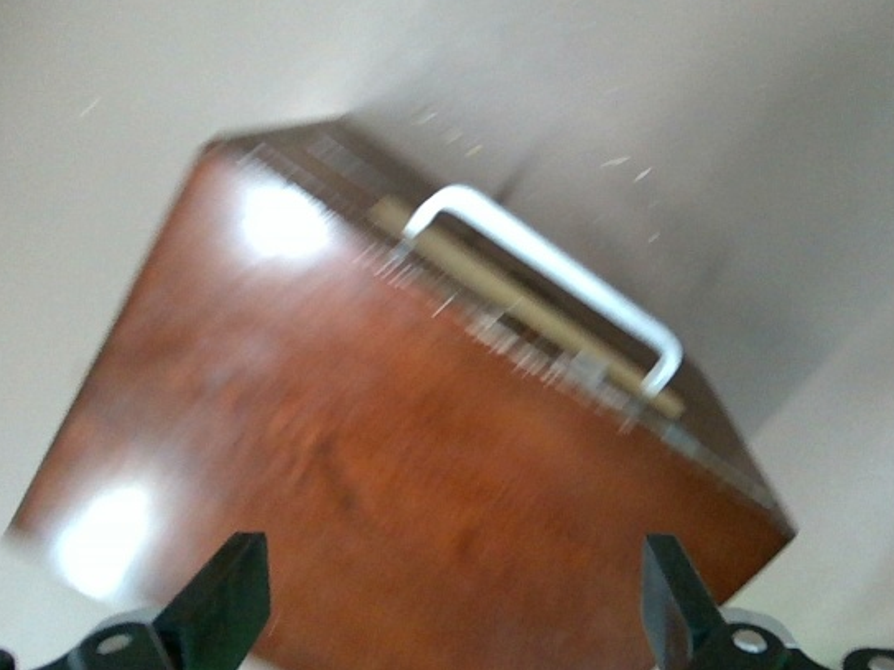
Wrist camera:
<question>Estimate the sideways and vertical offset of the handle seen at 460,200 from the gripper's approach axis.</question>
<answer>left: 1.0 cm and up: 11.0 cm</answer>
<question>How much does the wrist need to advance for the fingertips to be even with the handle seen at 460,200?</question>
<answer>approx. 19.8 cm</answer>
